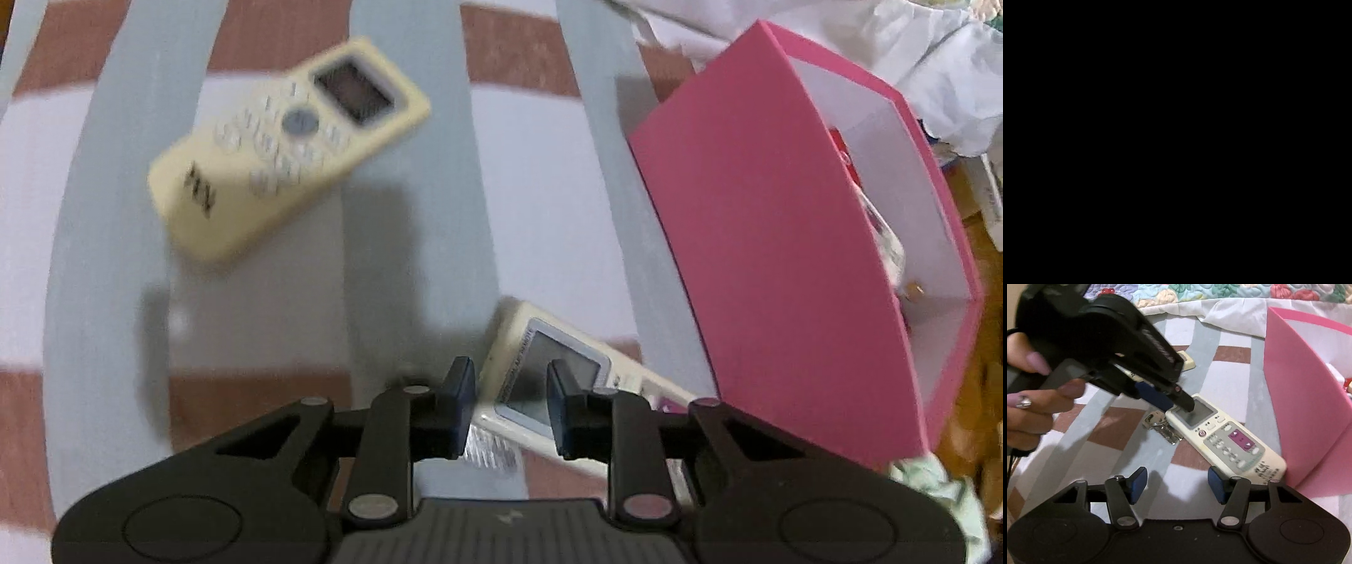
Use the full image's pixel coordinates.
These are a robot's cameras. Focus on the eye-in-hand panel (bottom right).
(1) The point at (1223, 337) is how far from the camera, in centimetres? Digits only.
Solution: 34.7
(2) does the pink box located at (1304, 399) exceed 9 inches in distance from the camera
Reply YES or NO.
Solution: NO.
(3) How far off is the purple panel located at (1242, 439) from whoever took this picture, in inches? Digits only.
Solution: 6.6
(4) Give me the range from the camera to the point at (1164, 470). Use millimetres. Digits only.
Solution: 186
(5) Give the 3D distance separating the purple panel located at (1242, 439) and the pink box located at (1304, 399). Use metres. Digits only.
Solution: 0.077
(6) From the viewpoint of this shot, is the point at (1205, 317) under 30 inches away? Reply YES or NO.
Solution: YES.
